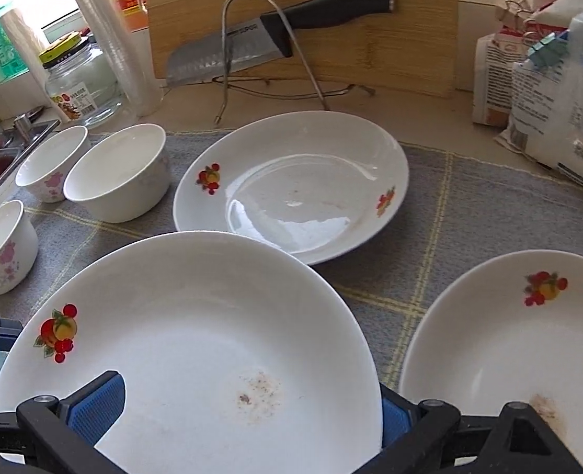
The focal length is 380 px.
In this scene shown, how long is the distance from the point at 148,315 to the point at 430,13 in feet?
0.983

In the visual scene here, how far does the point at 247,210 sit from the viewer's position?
318 millimetres

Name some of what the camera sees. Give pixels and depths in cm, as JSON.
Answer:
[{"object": "checked cloth", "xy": [489, 223], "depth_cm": 26.4}, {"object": "worktop", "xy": [410, 103], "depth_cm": 38.9}, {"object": "kitchen knife", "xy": [279, 31], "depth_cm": 32.6}]

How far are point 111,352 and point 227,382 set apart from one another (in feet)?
0.197

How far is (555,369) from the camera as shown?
183 mm

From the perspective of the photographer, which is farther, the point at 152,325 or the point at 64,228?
the point at 64,228

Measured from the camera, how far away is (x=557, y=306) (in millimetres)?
199

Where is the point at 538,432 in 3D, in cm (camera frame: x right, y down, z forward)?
(5.9, 4.2, 6.8)

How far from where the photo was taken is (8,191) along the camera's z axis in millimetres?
499

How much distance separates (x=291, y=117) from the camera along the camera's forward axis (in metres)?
0.347

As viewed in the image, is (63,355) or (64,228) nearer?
(63,355)

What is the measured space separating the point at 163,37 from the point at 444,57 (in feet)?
1.061

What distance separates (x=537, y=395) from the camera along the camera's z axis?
0.176m

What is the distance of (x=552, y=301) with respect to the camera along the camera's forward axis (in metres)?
0.199

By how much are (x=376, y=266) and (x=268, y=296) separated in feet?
0.410

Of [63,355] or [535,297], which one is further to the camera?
[535,297]

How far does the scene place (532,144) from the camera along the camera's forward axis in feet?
0.942

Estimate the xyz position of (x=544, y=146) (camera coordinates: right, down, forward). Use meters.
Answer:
(0.216, -0.083, 0.275)
